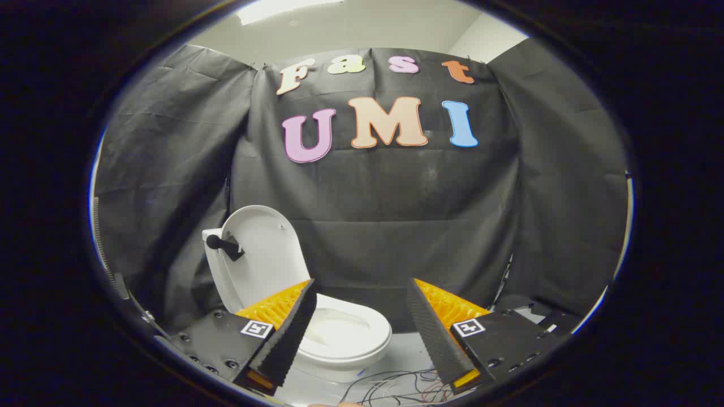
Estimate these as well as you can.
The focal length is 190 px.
So how far away from us is the toilet lid at [262, 258] in this picture (meters)? No need to be exact.
~0.54 m.
Guess how far point [439, 181] is from the lens. [meters] No need to be exact.
~0.76 m.
what is distance of point [253, 196] to the camera
[meters] No need to be exact.
~0.85 m.
What depth does the camera see point [460, 116] at (meters)? No need to be exact.
~0.68 m.
How much farther off is point [469, 266] than point [214, 272] (meters)? No need to be exact.
~0.39 m.
How far does the camera sit from point [365, 86] (meters)? No need to be exact.
~0.71 m.
